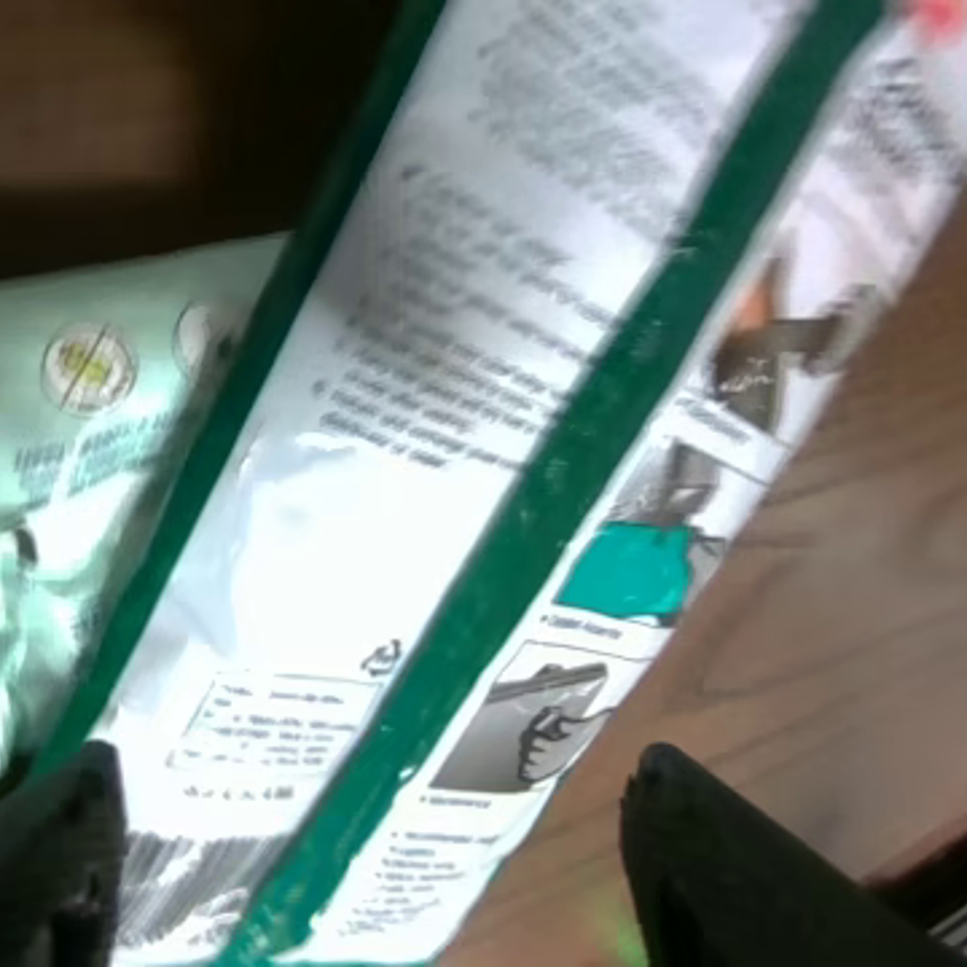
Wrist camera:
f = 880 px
Q: What do the fingertips have to move, sideways, up/down and forward/back, to reach the pale green plastic packet at 28,385? I need it in inches.
A: Left: 1.8 inches, up: 1.2 inches and forward: 1.8 inches
